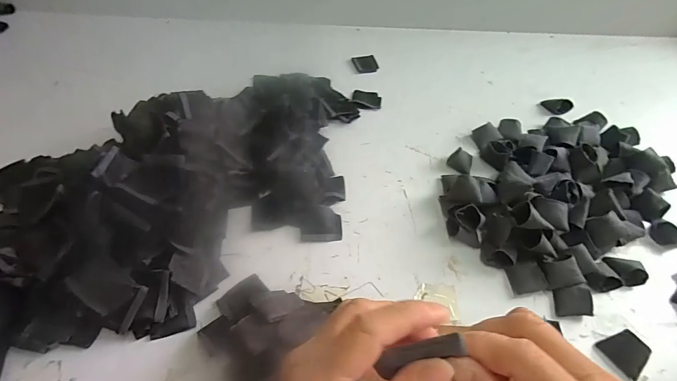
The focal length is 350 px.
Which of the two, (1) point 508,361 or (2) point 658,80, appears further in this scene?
(2) point 658,80

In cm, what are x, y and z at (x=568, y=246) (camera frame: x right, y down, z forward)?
(29.2, 7.1, 44.7)

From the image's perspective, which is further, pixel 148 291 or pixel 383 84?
pixel 383 84

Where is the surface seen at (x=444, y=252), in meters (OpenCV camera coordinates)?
(0.139, 0.081, 0.463)

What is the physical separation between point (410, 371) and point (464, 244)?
1.124 ft

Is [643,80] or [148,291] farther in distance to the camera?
[643,80]

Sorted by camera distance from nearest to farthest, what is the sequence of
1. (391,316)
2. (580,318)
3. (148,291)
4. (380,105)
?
(391,316) → (148,291) → (580,318) → (380,105)

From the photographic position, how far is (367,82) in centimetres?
68.9

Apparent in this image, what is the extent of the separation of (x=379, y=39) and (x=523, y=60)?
1.010 ft

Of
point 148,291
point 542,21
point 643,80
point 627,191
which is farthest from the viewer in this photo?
point 542,21

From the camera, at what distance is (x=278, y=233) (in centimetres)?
46.9

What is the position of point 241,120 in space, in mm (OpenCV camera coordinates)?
(-142, -102, 518)

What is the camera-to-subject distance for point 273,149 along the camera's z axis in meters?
0.49

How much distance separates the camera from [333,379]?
146 millimetres

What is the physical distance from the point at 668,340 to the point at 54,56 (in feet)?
3.65

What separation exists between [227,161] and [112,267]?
0.18 metres

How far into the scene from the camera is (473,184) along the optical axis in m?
0.48

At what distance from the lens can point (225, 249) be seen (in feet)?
1.46

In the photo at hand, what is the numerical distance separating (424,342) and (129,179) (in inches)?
15.15

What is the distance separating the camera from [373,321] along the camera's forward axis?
15.4 cm

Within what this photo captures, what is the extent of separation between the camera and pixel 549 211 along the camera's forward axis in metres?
0.45

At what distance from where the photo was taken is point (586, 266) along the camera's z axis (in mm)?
427

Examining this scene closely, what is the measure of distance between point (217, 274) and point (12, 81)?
23.90 inches
